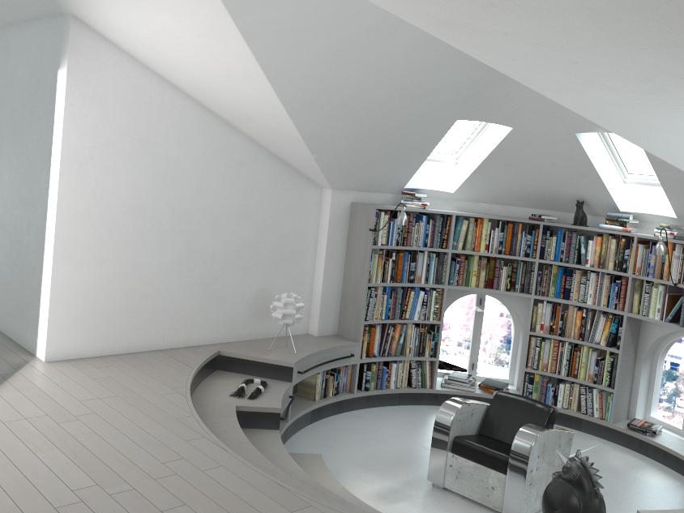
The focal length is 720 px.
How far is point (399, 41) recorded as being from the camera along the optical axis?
16.0 ft

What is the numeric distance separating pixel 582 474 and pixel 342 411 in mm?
3702

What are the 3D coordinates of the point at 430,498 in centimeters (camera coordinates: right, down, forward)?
(67, 181, 549)

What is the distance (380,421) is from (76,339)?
9.66ft

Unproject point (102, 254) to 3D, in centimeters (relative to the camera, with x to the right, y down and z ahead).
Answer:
(-189, -2, 570)

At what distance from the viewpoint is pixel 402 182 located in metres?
7.30

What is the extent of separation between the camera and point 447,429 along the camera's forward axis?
18.3 feet

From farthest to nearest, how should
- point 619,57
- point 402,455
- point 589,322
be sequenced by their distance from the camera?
point 589,322, point 402,455, point 619,57

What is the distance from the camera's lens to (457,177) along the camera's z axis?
752 cm

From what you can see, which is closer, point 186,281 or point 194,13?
point 194,13

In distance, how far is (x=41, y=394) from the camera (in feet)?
16.0

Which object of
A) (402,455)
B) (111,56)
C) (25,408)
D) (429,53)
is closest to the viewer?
(25,408)

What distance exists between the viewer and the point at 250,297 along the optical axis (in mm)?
6752

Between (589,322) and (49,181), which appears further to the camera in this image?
(589,322)

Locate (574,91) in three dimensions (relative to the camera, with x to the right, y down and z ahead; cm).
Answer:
(111, -78, 335)

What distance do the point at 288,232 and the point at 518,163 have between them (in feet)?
7.74

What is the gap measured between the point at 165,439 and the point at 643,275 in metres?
4.74

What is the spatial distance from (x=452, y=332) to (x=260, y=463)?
19.8 m

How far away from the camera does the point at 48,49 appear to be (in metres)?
5.53

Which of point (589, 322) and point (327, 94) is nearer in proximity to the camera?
point (327, 94)

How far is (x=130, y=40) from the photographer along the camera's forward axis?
5.25m

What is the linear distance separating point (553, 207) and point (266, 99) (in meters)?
3.69

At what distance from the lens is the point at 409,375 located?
7615mm
